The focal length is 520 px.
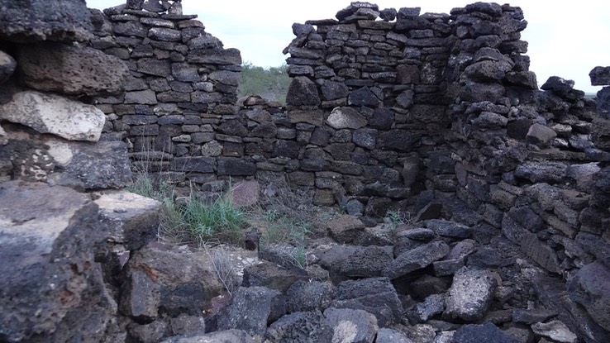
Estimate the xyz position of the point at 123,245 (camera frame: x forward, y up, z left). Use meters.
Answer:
(1.97, -0.28, 0.68)

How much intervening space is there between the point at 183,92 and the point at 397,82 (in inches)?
104

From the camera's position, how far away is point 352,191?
6551mm

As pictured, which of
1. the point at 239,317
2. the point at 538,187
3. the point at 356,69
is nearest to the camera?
the point at 239,317

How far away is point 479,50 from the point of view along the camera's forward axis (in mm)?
5254

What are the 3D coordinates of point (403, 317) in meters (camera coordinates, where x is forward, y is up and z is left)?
(3.61, -1.01, -0.68)

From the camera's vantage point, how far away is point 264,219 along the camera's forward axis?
5586mm

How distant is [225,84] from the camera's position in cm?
639

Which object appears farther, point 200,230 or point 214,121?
point 214,121

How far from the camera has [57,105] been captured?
2.05 meters

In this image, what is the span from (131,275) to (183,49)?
459 cm

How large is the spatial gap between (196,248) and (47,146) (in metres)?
2.81

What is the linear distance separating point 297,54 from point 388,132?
1469mm

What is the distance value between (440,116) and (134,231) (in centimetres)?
511

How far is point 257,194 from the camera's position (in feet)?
20.1

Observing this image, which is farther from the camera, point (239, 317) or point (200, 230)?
point (200, 230)

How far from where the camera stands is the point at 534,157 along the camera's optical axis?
4.47m

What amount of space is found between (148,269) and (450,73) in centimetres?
478

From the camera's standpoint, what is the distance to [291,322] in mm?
2938

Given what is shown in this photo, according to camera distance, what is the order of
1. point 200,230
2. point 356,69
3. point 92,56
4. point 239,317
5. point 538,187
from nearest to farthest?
point 92,56 < point 239,317 < point 538,187 < point 200,230 < point 356,69

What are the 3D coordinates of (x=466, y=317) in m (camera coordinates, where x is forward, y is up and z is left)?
(3.54, -0.99, -1.10)

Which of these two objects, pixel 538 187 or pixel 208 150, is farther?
pixel 208 150

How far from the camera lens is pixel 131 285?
80.4 inches
